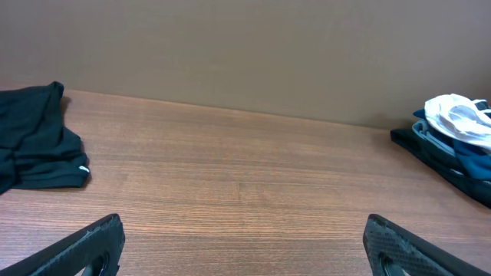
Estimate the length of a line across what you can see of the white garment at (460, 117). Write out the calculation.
Real size ~ 8.8 cm
Opposite edges: (453, 137), (469, 98)
Size in the image = sqrt((469 - 453)**2 + (137 - 98)**2) = 42 px
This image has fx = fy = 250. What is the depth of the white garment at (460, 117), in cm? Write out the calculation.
Distance from the camera = focal length * real size / size in the image = 250 * 8.8 / 42 = 52.4 cm
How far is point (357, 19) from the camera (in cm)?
54.4
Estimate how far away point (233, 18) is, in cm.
51.9
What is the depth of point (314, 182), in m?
0.431
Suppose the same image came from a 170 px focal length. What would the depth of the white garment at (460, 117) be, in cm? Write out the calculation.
Distance from the camera = focal length * real size / size in the image = 170 * 8.8 / 42 = 35.6 cm
